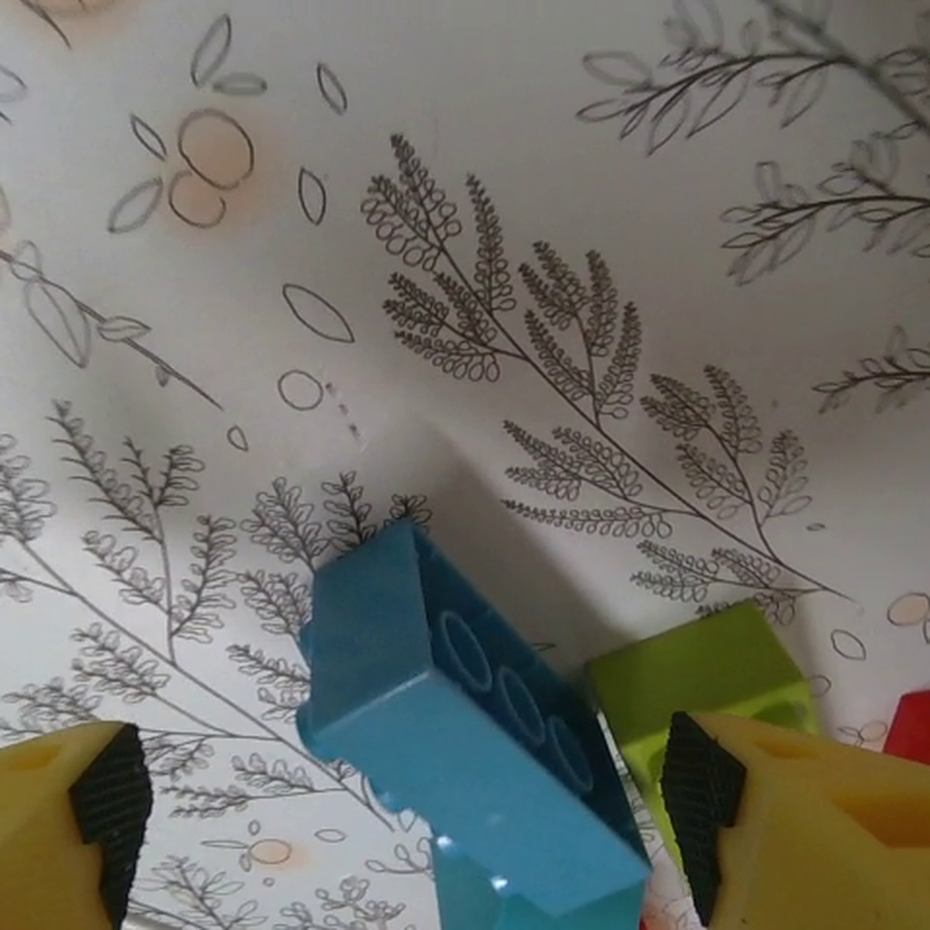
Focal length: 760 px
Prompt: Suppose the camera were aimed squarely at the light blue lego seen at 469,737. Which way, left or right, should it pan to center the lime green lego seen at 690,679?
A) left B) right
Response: B)

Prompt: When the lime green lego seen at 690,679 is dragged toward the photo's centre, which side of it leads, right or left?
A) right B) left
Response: B)

